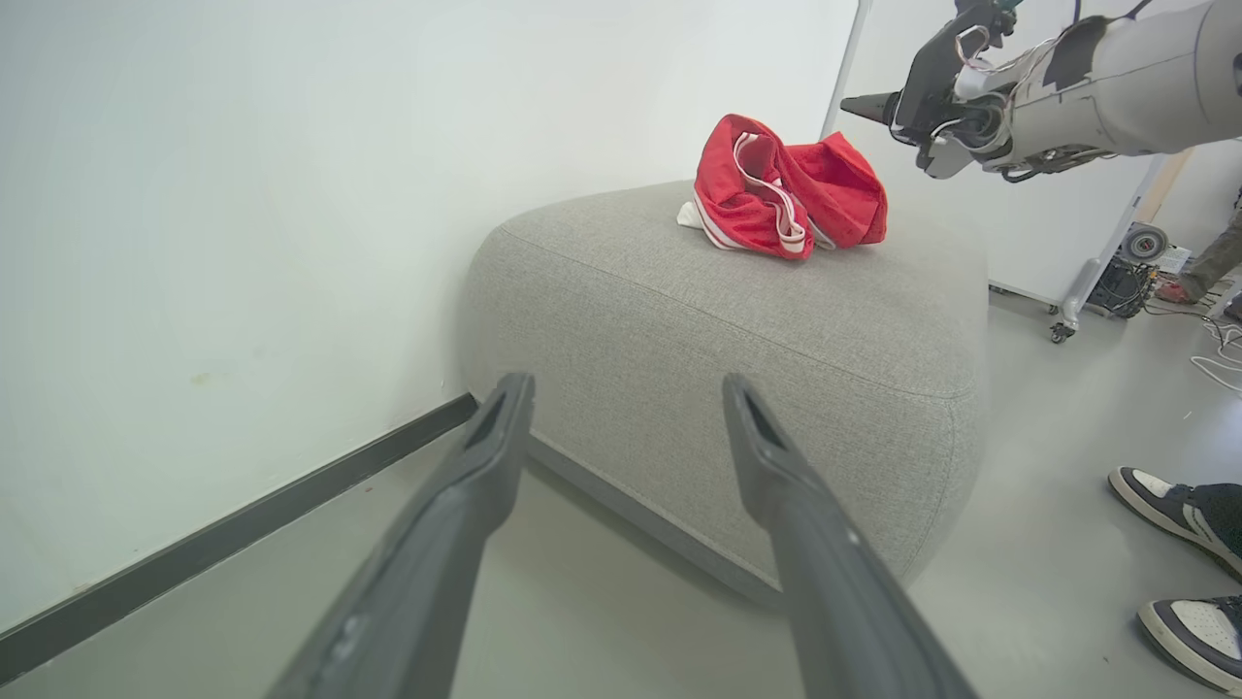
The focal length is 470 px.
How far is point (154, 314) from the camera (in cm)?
35.7
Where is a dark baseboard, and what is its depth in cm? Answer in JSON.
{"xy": [122, 585], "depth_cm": 40.3}
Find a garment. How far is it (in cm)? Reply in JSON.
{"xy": [787, 197], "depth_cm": 45.3}
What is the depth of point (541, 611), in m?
0.496
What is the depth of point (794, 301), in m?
0.419
